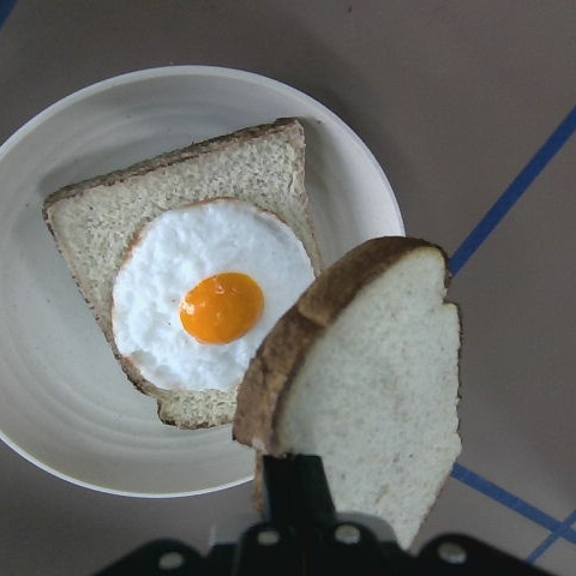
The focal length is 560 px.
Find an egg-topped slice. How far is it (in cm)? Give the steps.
Location: (214, 270)
Edges: (142, 373), (259, 210)
Span in pixels = sqrt((259 - 142)^2 + (373 - 210)^2) = 201 px
True span: about 8.7 cm
Distance = focal length * true span / span in pixels = 560 * 8.7 / 201 = 24.2 cm
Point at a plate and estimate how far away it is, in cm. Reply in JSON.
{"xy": [37, 371], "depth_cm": 24.8}
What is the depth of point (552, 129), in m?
0.278
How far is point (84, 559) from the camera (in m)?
0.311
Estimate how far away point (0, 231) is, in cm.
21.6
